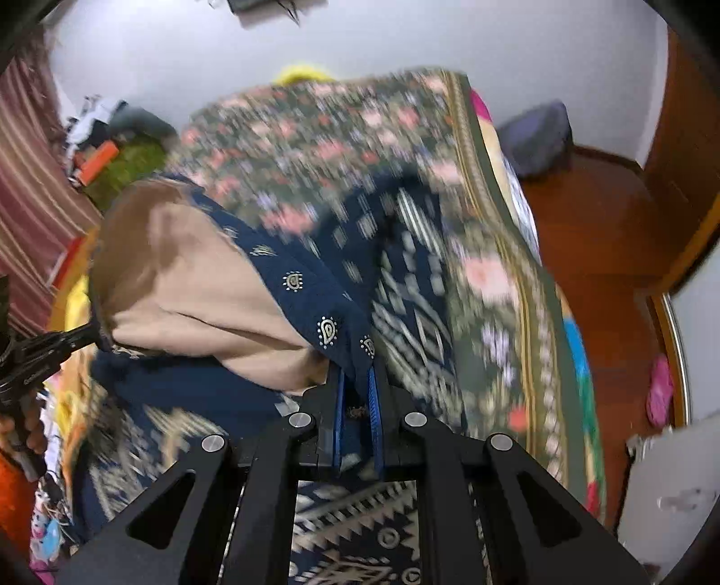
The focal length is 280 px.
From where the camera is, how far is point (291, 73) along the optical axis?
100.9cm

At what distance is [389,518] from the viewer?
0.114 metres

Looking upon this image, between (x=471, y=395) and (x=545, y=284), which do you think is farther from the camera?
(x=545, y=284)

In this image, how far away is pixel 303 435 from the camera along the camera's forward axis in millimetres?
69

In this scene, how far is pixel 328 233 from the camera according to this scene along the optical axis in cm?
19.1

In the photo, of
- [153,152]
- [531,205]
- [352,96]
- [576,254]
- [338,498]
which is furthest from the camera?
[153,152]

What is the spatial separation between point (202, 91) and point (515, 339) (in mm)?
1733

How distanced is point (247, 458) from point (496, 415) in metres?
0.161

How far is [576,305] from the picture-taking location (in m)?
0.709

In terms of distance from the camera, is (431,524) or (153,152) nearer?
(431,524)

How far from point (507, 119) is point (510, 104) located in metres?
0.091

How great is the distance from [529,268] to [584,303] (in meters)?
0.777

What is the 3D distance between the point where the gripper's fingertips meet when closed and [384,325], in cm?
4.4

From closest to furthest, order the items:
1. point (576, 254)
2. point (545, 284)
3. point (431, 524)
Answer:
point (431, 524)
point (545, 284)
point (576, 254)

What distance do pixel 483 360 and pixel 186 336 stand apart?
7.93 inches

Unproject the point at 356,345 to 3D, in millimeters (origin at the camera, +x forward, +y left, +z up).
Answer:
(113, -2, -20)

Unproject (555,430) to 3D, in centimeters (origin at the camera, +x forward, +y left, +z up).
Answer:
(14.2, -14.8, -9.7)

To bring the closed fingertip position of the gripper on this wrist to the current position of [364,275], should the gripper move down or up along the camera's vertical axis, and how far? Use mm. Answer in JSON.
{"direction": "up", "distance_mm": 51}

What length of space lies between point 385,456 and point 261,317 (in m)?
0.104

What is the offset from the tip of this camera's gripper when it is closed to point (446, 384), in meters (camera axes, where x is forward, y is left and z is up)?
(0.019, -0.054, -0.014)

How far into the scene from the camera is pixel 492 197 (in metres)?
0.370

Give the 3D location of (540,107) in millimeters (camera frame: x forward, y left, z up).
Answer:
(808, -856, 859)

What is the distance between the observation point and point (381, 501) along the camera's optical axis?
121 mm

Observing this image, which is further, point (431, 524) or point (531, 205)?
point (531, 205)

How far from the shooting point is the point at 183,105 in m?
1.100

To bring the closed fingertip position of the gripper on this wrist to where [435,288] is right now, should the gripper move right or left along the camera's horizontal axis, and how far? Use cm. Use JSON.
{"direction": "right", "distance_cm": 5.4}

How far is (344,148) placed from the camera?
458 millimetres
